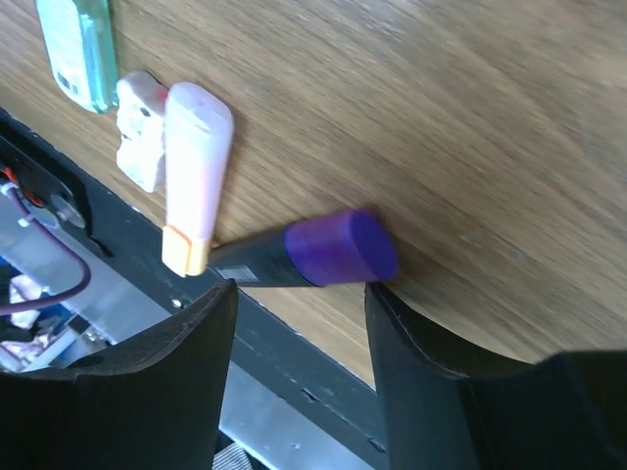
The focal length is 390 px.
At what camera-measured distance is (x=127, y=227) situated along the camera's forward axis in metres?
0.255

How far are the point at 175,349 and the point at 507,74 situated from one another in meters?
0.090

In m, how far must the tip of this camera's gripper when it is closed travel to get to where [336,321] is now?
0.046

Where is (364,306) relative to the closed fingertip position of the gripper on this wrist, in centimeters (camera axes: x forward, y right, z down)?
(0.9, 2.6, 0.9)

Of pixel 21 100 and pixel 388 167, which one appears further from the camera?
pixel 21 100

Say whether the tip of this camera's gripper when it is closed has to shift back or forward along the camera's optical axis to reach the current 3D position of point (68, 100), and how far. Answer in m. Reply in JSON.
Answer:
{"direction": "forward", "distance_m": 0.032}

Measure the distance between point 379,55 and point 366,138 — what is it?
0.023m

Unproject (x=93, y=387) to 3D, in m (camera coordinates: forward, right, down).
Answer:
(0.054, -0.031, 0.021)

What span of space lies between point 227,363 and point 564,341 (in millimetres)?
108

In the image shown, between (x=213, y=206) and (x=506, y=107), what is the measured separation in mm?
114

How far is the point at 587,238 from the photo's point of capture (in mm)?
91

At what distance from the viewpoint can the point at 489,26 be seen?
0.239 feet

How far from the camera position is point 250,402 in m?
0.395

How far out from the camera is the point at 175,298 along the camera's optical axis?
0.296 m

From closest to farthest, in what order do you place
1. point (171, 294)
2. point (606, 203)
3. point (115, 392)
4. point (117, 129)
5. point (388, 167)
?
point (115, 392), point (606, 203), point (388, 167), point (117, 129), point (171, 294)

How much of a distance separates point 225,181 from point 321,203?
46 mm

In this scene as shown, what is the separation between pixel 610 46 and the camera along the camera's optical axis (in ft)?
0.216

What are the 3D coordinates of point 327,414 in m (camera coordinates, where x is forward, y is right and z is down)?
(0.289, 0.009, 0.134)

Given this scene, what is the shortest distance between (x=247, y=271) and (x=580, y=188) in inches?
4.94

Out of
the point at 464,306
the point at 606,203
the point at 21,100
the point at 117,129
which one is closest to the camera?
the point at 606,203

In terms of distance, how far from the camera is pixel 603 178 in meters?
0.080

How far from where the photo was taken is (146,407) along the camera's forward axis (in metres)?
0.070

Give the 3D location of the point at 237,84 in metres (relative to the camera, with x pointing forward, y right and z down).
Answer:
(0.118, -0.024, -0.047)

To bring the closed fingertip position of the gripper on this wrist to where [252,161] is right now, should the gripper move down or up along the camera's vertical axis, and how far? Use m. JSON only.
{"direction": "up", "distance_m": 0.047}

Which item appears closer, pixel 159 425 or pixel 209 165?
pixel 159 425

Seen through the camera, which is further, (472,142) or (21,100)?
(21,100)

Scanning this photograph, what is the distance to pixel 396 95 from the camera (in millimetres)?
93
